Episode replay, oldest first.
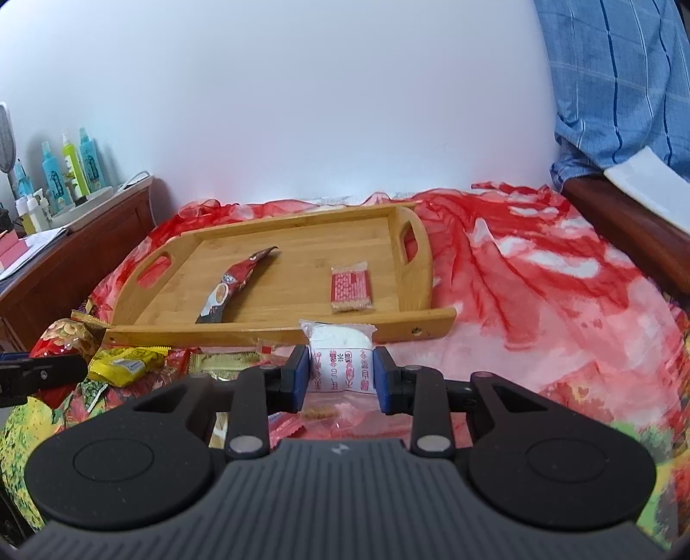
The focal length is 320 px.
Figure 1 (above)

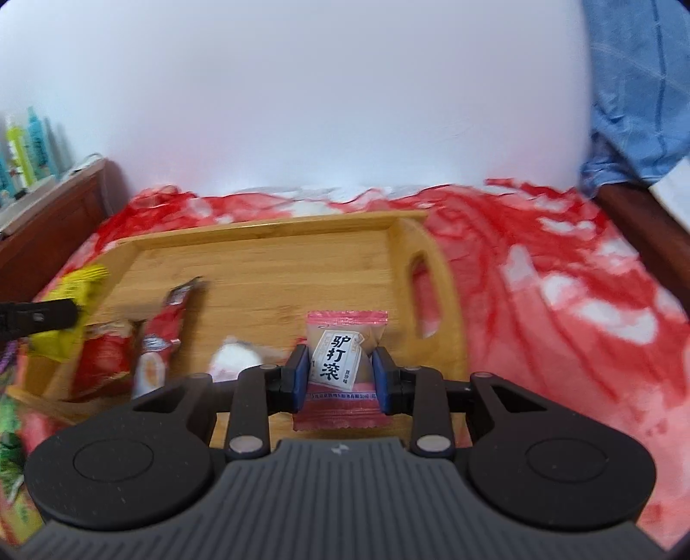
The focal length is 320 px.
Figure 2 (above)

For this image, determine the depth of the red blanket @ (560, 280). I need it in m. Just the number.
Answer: 0.253
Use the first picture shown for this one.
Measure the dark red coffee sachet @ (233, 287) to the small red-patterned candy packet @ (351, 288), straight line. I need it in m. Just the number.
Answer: 0.121
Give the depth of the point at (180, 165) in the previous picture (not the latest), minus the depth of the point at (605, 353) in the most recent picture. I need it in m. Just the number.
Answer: 0.527
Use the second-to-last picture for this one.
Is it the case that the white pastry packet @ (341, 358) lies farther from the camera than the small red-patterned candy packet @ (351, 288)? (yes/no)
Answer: No.
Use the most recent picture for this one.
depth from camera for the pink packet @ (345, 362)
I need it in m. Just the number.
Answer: 0.136
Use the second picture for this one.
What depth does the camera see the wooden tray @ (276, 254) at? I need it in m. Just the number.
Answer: 0.312
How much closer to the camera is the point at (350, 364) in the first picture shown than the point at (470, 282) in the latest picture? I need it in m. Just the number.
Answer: 0.126
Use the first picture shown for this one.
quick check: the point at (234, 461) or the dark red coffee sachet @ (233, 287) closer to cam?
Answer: point at (234, 461)
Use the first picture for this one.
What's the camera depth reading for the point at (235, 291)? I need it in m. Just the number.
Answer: 0.326
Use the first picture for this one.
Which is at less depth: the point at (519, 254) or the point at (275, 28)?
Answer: point at (519, 254)
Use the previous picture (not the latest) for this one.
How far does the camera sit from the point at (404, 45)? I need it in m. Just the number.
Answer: 0.516
